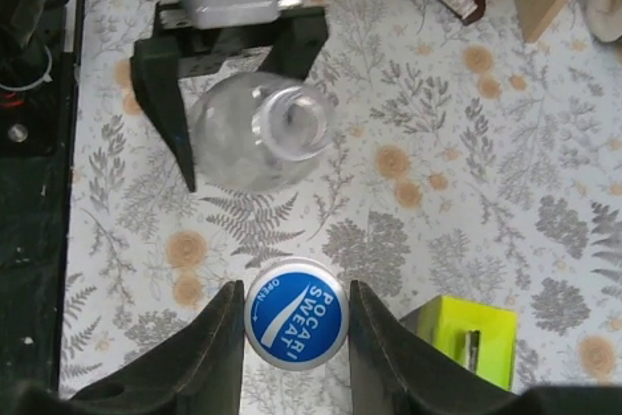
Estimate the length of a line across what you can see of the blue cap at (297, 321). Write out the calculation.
Real size ~ 2.8 cm
Opposite edges: (297, 260), (297, 369)
Size in the image = 369 - 260 = 109 px
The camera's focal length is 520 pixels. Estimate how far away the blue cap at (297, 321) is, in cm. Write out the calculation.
Distance from the camera = focal length * real size / size in the image = 520 * 2.8 / 109 = 13.4 cm
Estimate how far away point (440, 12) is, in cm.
64.4
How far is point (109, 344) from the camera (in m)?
0.483
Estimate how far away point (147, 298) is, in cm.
50.0
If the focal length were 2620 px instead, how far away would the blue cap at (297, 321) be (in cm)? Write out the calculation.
Distance from the camera = focal length * real size / size in the image = 2620 * 2.8 / 109 = 67.3 cm
